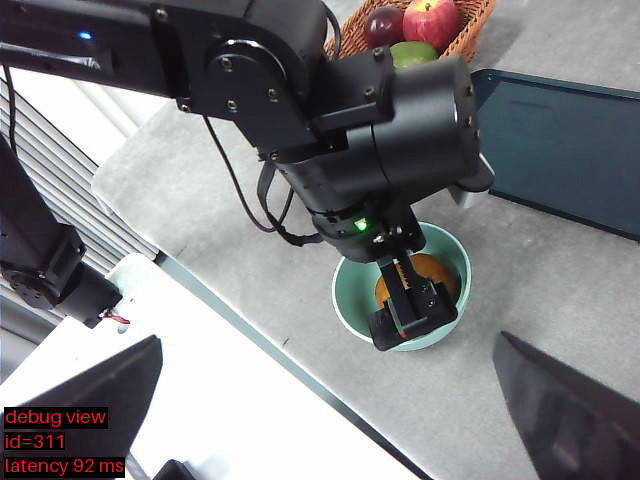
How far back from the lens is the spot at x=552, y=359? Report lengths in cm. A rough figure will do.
About 10 cm.
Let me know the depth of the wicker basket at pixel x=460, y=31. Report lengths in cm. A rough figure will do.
About 56 cm.
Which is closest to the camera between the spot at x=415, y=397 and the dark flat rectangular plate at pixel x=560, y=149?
The spot at x=415, y=397.
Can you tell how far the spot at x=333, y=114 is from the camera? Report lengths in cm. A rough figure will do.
About 21 cm.
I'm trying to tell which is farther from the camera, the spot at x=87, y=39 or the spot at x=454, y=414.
The spot at x=454, y=414.
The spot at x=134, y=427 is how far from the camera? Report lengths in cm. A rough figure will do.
About 11 cm.
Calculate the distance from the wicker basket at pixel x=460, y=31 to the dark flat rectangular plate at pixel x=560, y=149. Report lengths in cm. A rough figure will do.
About 21 cm.
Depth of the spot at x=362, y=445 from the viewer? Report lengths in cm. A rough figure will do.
About 38 cm.
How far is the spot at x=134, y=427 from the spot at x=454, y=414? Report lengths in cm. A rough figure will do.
About 31 cm.
